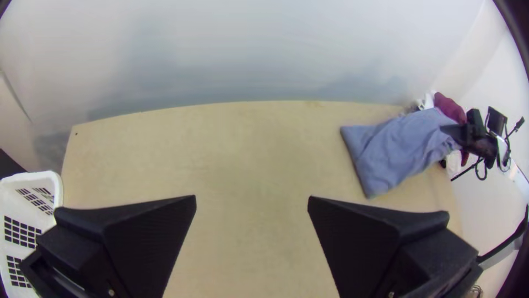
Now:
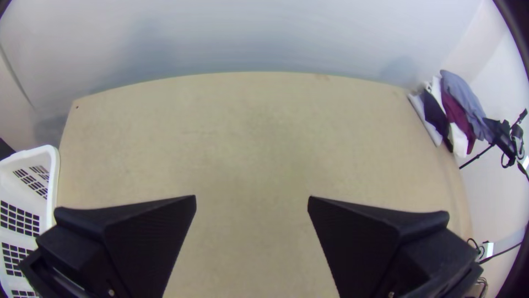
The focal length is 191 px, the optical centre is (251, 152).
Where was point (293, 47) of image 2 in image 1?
[285, 70]
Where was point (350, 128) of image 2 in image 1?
[338, 157]
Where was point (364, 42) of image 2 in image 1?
[357, 62]
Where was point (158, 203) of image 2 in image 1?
on the gripper
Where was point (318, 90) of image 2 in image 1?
[308, 118]
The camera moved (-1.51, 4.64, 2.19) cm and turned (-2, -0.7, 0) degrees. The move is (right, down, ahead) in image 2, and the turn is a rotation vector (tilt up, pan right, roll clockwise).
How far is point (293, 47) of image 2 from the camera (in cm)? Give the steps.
In image 1: (285, 70)
Lens distortion: too large to triangulate
Depth ≈ 46.7 cm
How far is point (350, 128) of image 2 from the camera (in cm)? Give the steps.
In image 1: (338, 157)
Lens distortion: too large to triangulate
Depth ≈ 35.3 cm
